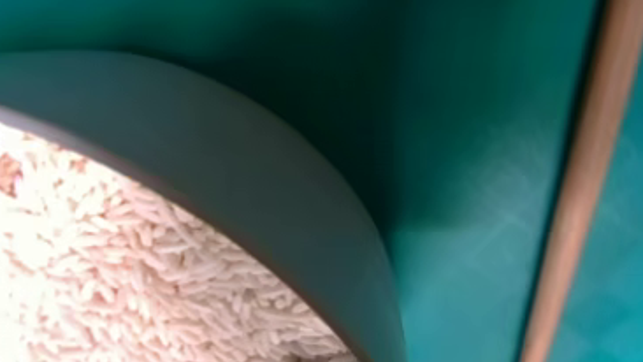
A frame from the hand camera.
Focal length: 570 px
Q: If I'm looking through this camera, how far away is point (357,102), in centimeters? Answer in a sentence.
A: Along the camera's viewing axis, point (357,102) is 10.5 centimeters out.
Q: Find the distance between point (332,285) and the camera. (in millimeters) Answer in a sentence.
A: Measured from the camera, point (332,285) is 78 millimeters away.
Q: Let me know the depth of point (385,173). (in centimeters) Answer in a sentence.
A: Point (385,173) lies at roughly 11.0 centimeters from the camera.
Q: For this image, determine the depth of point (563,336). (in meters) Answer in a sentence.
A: Seen from the camera, point (563,336) lies at a depth of 0.121 meters.
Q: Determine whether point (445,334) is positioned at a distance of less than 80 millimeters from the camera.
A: no
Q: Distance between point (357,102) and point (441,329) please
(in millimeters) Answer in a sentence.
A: The Euclidean distance from point (357,102) to point (441,329) measures 57 millimeters.
